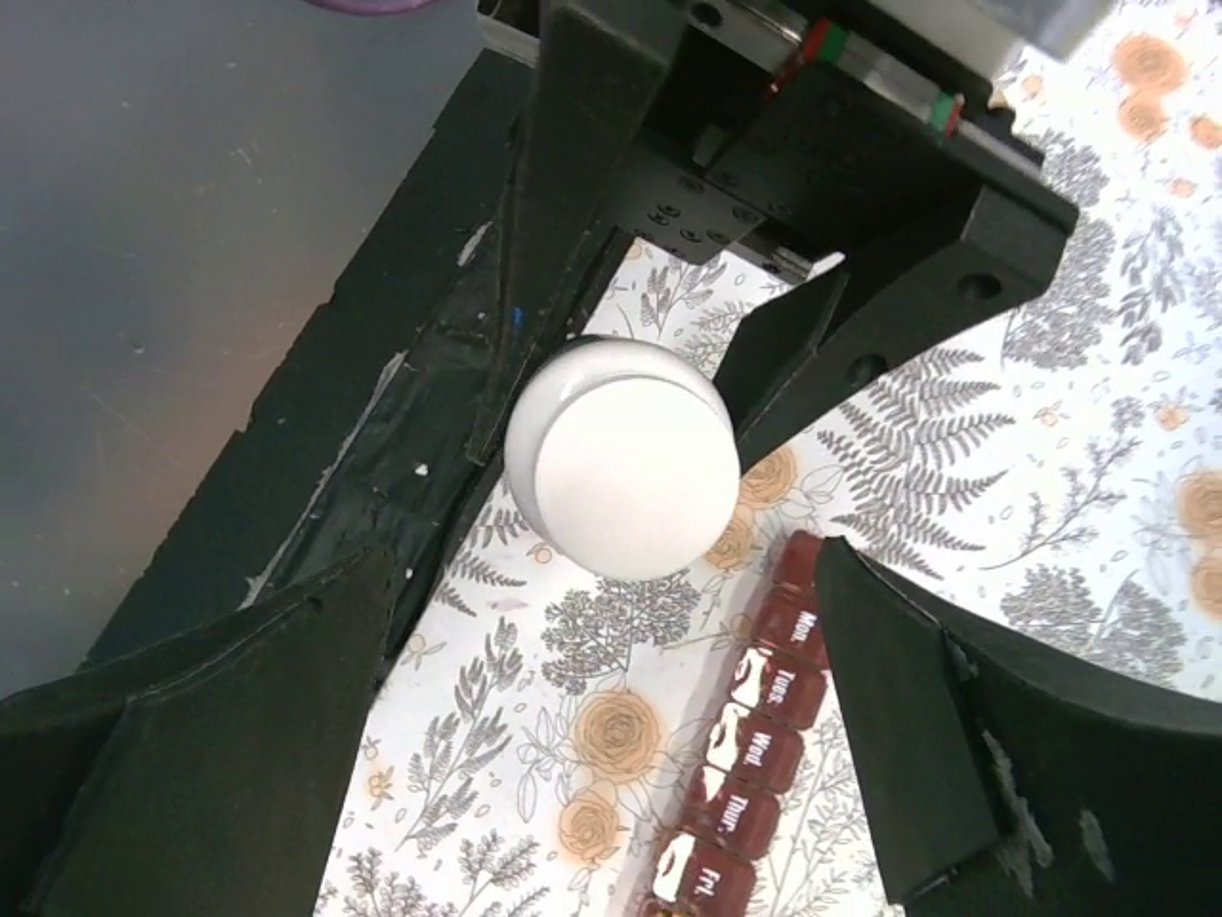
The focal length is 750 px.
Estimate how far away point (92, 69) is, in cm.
43.9
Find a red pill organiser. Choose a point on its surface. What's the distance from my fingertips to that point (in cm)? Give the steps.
Where the fingertips would meet: at (604, 563), depth: about 14.9 cm
Red pill organiser: at (701, 877), depth: about 31.1 cm
Ahead = object depth - fingertip depth = 31.1 - 14.9 = 16.2 cm
Right of the fingertips: about 3.9 cm
Down from the fingertips: about 15.2 cm
Distance = sqrt(ahead^2 + right^2 + down^2) = sqrt(16.2^2 + 3.9^2 + 15.2^2) = 22.6 cm
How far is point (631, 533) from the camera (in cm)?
14.1
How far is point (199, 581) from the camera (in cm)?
36.1
